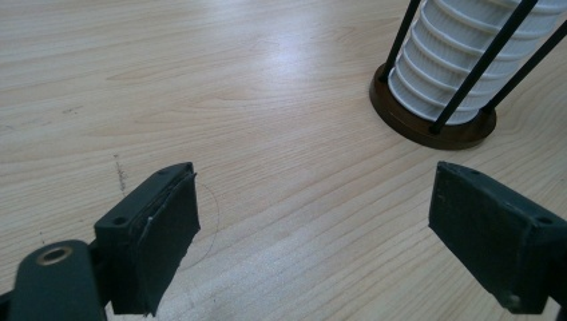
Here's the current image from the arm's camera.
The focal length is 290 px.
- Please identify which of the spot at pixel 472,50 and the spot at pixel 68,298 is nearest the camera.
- the spot at pixel 68,298
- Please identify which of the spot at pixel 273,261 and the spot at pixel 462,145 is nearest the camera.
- the spot at pixel 273,261
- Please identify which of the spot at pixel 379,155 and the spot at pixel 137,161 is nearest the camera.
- the spot at pixel 137,161
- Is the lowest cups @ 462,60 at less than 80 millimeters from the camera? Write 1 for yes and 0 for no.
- 0
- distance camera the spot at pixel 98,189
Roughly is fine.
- approx. 169 millimeters
